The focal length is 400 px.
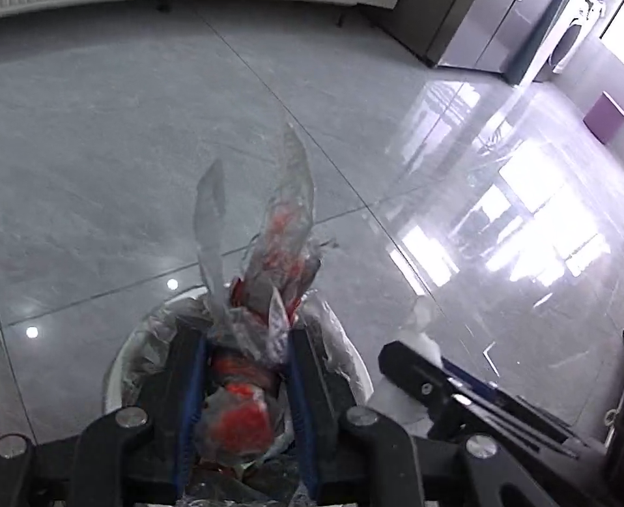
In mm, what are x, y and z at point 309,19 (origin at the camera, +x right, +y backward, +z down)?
(21, -1527, -1010)

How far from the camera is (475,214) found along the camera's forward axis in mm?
1141

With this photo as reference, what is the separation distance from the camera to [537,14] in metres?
1.733

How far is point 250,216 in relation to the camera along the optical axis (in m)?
0.801

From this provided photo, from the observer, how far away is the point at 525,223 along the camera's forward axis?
1261mm

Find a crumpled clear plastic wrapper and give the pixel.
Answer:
(278,247)

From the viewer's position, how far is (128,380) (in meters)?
0.292

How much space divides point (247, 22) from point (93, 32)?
58.4 cm

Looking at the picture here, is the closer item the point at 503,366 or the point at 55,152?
the point at 55,152

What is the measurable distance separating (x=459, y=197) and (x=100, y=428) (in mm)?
1210

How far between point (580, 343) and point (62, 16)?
1.982 metres

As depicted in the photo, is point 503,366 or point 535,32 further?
point 535,32

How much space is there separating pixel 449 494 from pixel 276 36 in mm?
1509

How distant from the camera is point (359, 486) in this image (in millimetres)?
68

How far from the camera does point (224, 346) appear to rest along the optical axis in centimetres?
11.1

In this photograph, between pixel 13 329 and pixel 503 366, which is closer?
pixel 13 329

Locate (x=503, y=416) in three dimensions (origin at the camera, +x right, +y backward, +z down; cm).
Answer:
(7.6, -13.3, 6.2)

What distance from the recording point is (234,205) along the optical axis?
80.0 centimetres
